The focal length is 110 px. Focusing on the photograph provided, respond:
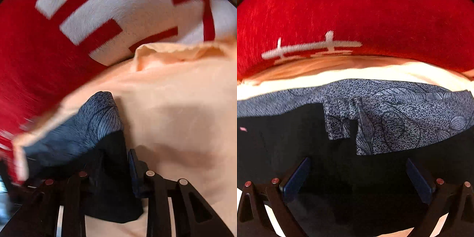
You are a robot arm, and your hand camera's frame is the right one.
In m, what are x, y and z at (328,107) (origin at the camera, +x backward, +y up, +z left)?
(-0.128, 0.013, 0.032)

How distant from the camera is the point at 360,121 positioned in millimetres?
119

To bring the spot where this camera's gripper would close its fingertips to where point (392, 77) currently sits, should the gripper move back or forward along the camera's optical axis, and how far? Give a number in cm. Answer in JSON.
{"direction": "forward", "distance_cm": 3.7}

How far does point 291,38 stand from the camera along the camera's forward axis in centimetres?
10.6

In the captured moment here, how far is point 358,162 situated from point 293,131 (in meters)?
0.090

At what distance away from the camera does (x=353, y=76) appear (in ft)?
0.573

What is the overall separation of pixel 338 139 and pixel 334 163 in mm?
27

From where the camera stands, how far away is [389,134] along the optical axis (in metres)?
0.116

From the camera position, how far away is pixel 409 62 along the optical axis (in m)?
0.162

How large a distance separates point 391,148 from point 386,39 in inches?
5.44

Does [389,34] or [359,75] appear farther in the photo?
[359,75]

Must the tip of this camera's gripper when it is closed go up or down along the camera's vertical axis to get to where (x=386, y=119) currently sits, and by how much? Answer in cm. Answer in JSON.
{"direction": "up", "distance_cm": 4.1}

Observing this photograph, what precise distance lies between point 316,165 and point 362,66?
0.164 metres

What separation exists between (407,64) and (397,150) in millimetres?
145

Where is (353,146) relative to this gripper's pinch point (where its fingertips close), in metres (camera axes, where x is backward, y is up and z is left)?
(0.012, 0.011, 0.003)

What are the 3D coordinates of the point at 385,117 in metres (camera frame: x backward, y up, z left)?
(-0.120, 0.001, -0.032)

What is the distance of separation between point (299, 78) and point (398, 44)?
0.179 m

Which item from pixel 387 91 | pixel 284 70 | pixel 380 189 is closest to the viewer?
pixel 380 189

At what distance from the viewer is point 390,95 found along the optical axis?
5.10 inches

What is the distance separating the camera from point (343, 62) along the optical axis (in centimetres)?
17.9

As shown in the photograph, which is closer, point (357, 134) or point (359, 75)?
point (357, 134)

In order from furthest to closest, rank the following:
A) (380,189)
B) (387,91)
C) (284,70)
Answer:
1. (284,70)
2. (387,91)
3. (380,189)

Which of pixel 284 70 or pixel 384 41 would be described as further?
pixel 284 70

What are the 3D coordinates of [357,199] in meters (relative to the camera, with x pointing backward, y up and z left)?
(-0.096, -0.085, -0.002)

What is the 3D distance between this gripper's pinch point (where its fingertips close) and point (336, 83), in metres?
0.089

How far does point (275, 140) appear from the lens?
130mm

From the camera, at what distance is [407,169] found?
95 mm
